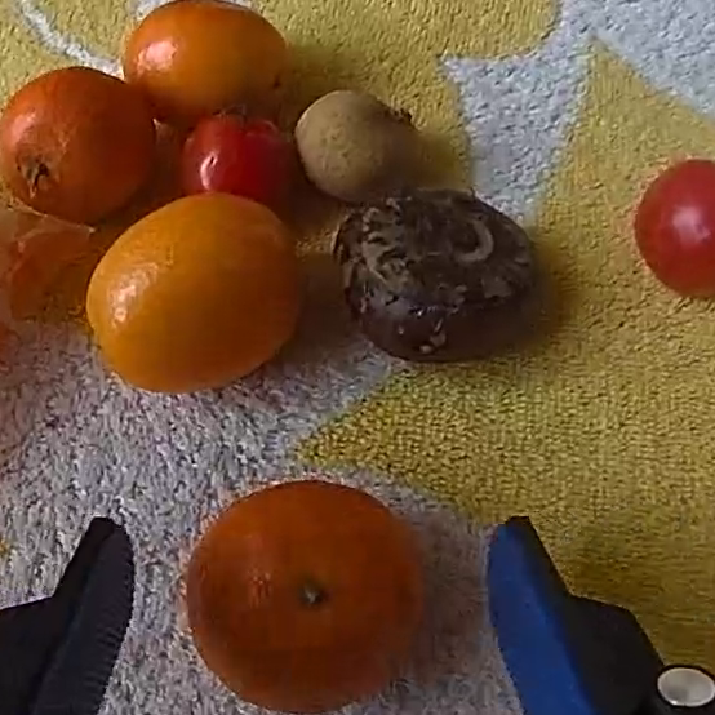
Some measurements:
Scanning the image from right to left, is the tangerine @ [305, 612] passed before the dark shrivelled fruit @ [434, 270]? Answer in JSON. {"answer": "no"}
Taking image rows numbered from the bottom, is the row of the longan minus the row of the dark shrivelled fruit @ [434, 270] negative or positive? Answer in JSON. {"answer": "positive"}
Which way, right or left in the camera's view, would the dark shrivelled fruit @ [434, 270] move if kicked on the side turned toward the tangerine @ [305, 612]? Answer in JSON. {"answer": "right"}
